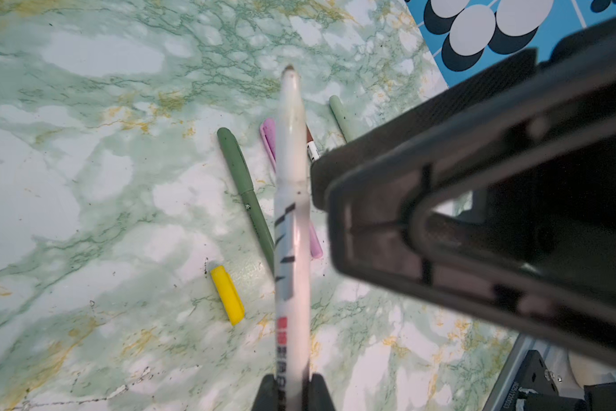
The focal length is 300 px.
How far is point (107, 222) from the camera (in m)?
0.205
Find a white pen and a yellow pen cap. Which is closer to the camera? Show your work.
White pen: at (291, 228), depth ≈ 8.2 cm
Yellow pen cap: at (228, 293), depth ≈ 22.4 cm
Depths: 8.2 < 22.4
Closer to the camera: white pen
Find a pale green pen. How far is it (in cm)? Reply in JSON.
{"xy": [340, 117], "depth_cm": 35.5}
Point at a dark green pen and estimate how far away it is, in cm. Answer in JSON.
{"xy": [244, 192], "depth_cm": 25.7}
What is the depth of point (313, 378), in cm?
8.9
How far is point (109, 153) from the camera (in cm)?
21.8
